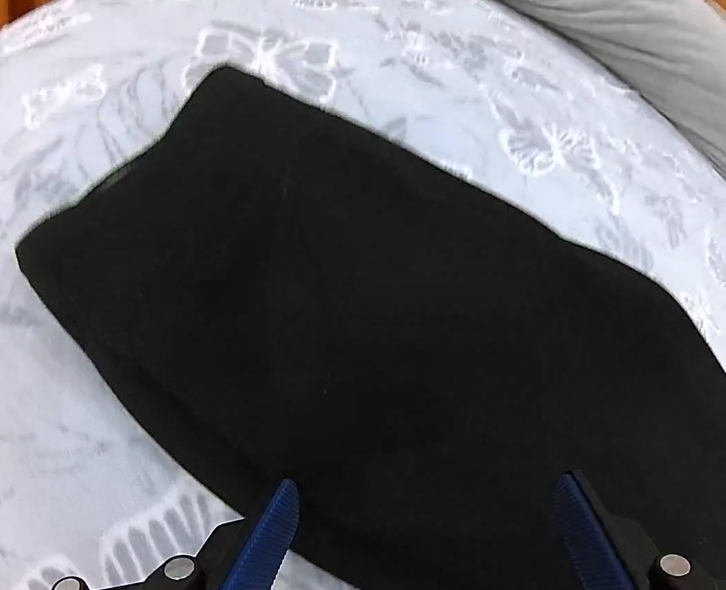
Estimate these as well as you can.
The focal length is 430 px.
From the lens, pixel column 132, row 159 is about 7.8 inches away.
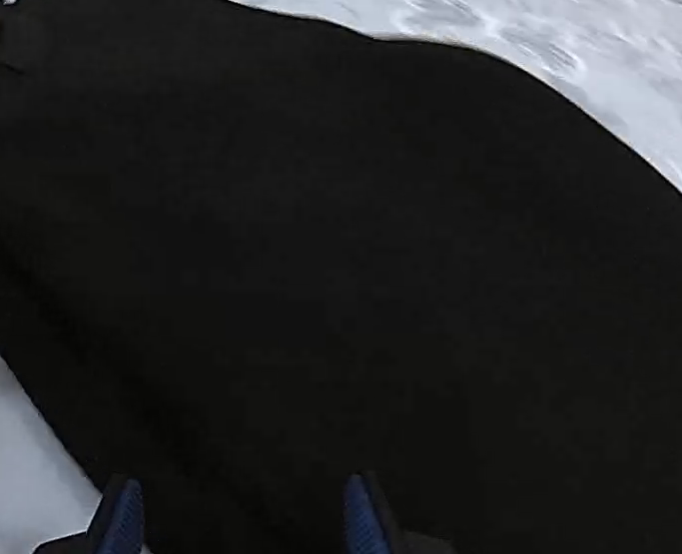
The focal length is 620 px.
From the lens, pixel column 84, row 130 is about 8.8 inches away.
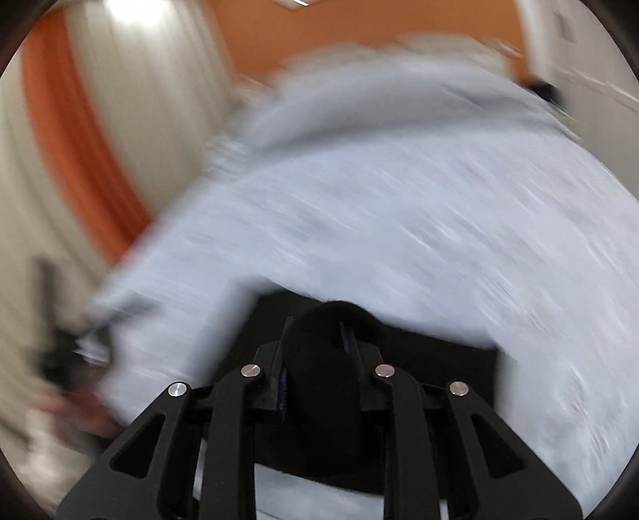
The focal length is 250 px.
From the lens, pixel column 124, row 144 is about 41.2 inches away.
